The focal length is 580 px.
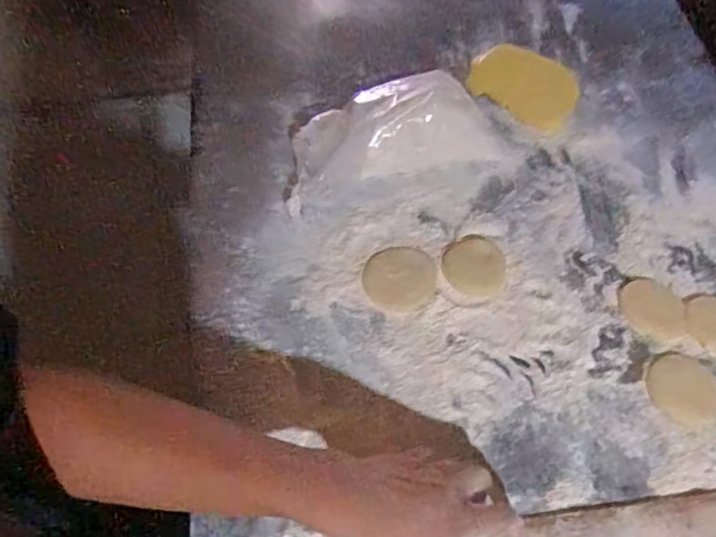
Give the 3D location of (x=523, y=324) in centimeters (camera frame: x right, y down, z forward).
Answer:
(15.5, 5.2, 53.0)

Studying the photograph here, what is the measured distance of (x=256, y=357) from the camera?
1.660 feet

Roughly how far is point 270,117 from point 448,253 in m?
0.257

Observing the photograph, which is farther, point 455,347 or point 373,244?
point 373,244

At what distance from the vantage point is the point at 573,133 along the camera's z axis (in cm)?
64.2

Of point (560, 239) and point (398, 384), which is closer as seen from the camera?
point (398, 384)

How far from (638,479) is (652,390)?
0.081 meters

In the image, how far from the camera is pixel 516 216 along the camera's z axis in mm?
590

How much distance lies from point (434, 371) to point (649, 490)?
7.89 inches

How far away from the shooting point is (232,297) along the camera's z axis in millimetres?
534

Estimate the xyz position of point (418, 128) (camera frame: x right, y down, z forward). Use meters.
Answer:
(0.062, -0.140, 0.579)

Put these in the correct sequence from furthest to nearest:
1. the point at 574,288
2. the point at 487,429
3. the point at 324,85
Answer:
the point at 324,85 > the point at 574,288 > the point at 487,429

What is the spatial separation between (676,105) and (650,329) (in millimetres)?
295

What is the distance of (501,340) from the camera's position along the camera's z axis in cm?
52.2

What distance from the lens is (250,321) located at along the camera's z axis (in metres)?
0.523

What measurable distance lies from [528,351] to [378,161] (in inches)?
9.33

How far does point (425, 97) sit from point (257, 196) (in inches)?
7.64

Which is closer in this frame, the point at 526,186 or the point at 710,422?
the point at 710,422

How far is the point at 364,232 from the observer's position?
578 mm

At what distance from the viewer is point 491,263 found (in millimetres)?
555

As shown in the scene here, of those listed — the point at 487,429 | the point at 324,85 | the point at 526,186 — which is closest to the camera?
the point at 487,429

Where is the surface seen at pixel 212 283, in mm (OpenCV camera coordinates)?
(-132, 13, 539)

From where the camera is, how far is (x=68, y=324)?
0.435m
